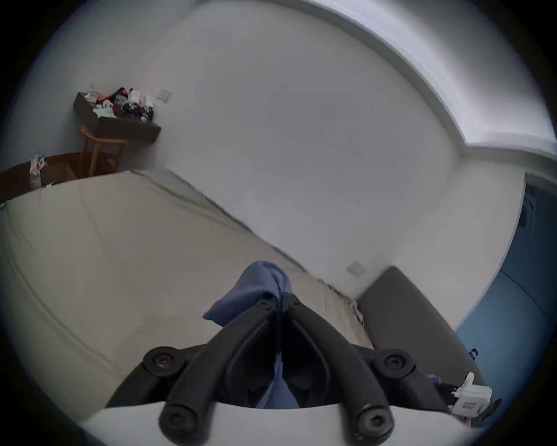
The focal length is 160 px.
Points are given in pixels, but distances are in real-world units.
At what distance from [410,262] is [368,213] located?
0.602 metres

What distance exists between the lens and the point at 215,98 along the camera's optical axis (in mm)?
917

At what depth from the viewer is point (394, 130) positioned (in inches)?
35.68

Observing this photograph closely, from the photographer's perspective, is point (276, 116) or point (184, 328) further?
point (276, 116)

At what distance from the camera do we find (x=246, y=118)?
965 millimetres

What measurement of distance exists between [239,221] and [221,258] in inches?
18.73

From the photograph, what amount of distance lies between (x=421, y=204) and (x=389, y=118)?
752 millimetres

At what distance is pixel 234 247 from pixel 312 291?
1.970 ft

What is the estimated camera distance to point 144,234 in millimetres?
514

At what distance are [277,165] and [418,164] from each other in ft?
3.765

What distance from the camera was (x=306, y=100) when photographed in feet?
2.961

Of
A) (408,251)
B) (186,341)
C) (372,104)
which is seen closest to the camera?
(186,341)

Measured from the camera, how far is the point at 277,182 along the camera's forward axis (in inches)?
43.00

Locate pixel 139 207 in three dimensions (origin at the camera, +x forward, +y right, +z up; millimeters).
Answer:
(590, -649, 77)

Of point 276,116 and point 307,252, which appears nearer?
point 276,116

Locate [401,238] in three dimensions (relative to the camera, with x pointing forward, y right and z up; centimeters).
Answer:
(115.4, 105.4, -13.0)

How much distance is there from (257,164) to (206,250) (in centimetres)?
65.5

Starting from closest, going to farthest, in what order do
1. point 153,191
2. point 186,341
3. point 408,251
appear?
1. point 186,341
2. point 153,191
3. point 408,251

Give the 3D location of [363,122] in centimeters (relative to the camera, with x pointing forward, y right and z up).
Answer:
(91.7, 59.5, 71.4)

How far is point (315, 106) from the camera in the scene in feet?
2.993

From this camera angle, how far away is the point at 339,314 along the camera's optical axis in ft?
3.252

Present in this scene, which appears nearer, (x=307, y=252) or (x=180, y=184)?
(x=180, y=184)

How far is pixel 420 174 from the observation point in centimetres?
98.1
